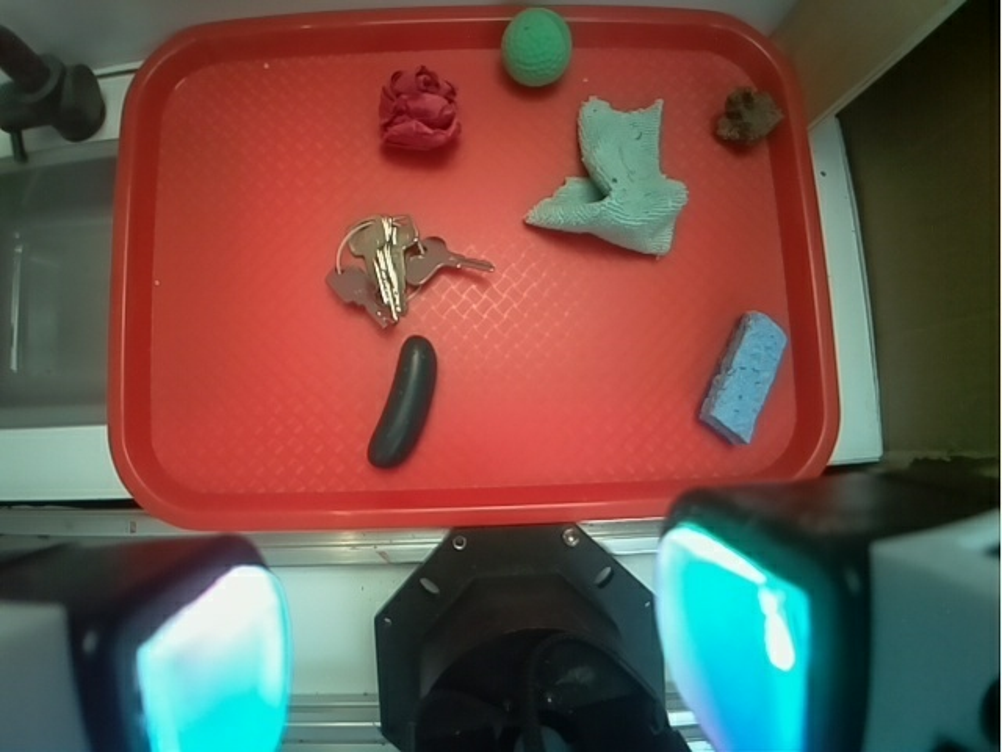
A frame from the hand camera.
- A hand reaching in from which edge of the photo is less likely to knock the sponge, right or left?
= left
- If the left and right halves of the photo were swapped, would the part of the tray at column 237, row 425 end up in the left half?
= no
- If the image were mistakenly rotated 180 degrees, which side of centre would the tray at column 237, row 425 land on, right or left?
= right
